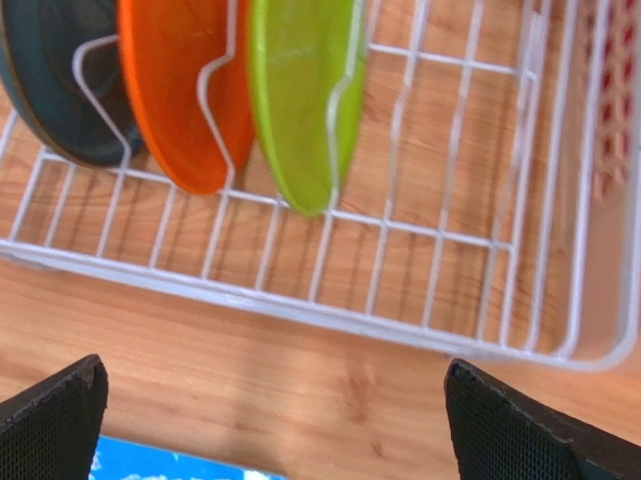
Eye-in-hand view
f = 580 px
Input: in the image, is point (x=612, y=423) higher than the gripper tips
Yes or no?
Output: No.
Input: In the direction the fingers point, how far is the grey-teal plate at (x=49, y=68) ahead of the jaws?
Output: 7 inches.
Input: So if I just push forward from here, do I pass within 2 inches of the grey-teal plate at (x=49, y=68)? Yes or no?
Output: No.
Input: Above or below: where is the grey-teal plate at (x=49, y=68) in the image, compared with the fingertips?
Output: Above.
